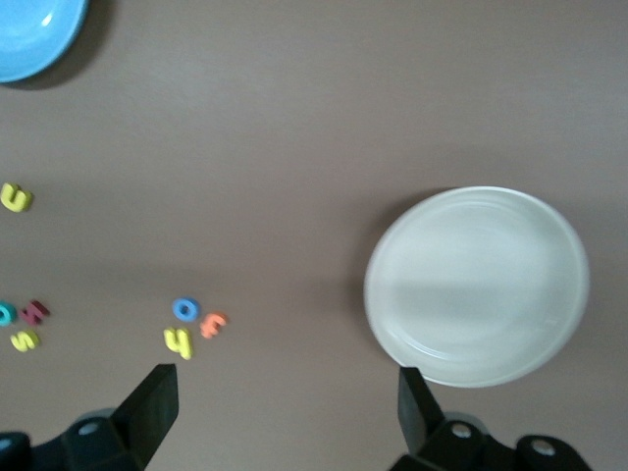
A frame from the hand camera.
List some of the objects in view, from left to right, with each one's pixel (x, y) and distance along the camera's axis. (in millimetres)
- yellow letter: [15, 199]; 387 mm
- yellow letter: [25, 340]; 425 mm
- red letter: [34, 312]; 413 mm
- yellow letter: [178, 340]; 414 mm
- orange letter: [210, 327]; 402 mm
- white plate: [480, 286]; 370 mm

